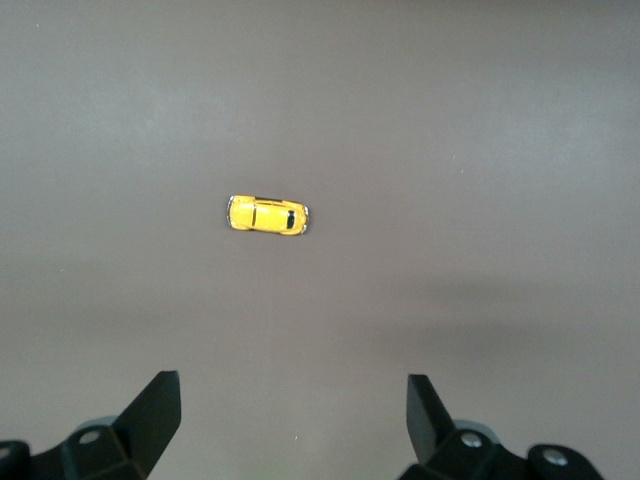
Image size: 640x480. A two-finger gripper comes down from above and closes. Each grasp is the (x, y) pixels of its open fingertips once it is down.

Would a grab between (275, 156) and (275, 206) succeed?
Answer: No

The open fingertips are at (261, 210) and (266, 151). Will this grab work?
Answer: No

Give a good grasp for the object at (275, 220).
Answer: [[267, 236], [271, 192]]

